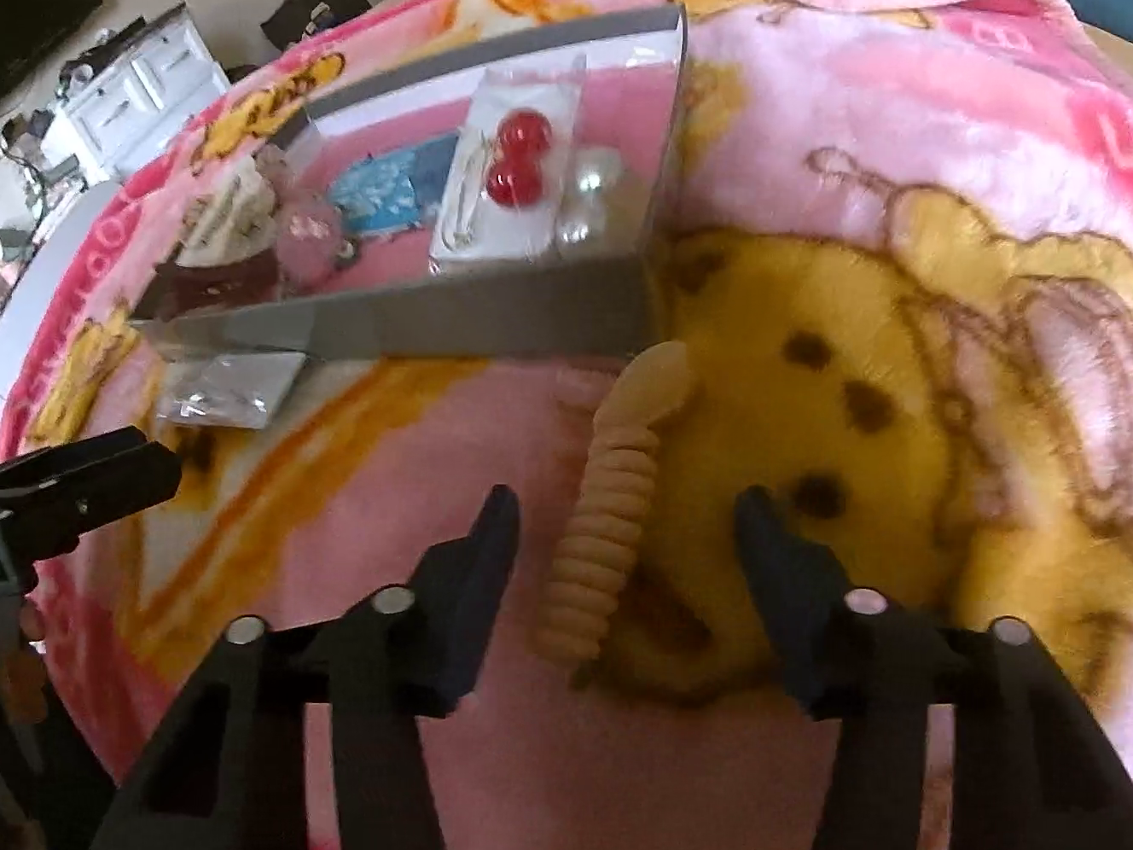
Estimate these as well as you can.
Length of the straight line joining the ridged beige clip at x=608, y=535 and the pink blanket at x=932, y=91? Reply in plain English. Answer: A string stretched from the ridged beige clip to the pink blanket would measure 0.243 meters.
